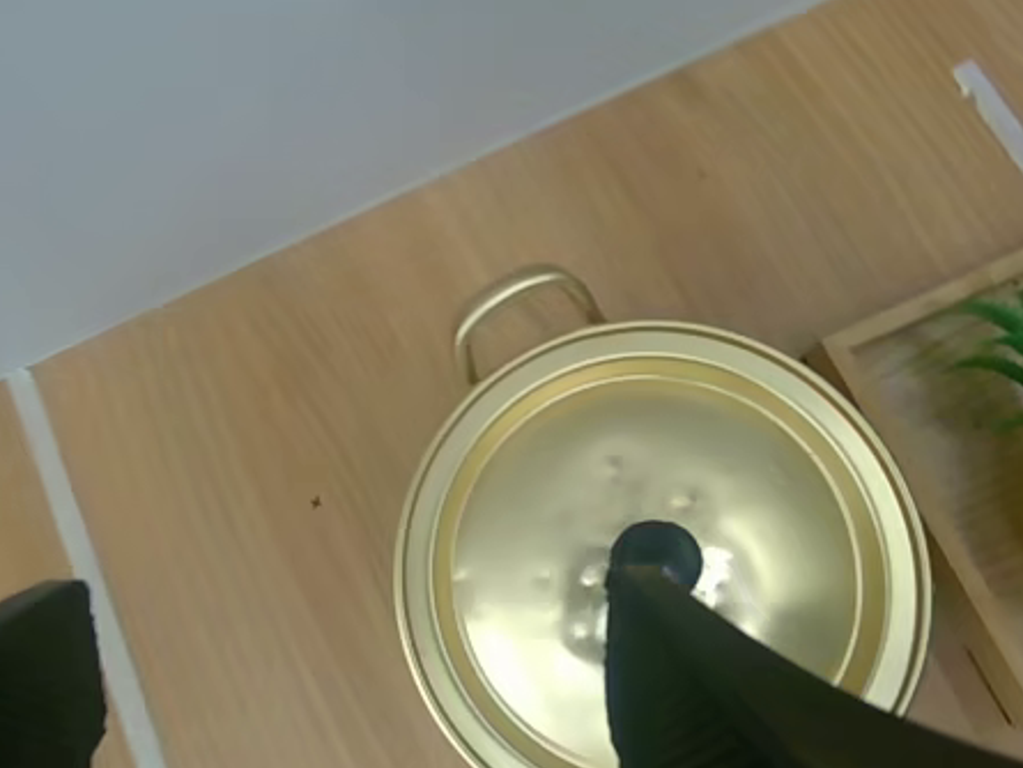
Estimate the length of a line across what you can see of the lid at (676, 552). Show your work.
Real size ≈ 16.9 cm
Endpoints: (419, 689), (882, 443)
Size in the image = √((882 - 419)² + (689 - 443)²) = 524 px
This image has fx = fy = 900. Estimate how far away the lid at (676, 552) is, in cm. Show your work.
Distance = focal length × real size / size in the image = 900 × 16.9 / 524 = 29.0 cm
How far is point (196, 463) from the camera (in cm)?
39.0
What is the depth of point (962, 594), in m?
0.325
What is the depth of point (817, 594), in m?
0.283
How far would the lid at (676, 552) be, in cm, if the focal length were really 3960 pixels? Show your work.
Distance = focal length × real size / size in the image = 3960 × 16.9 / 524 = 127.7 cm
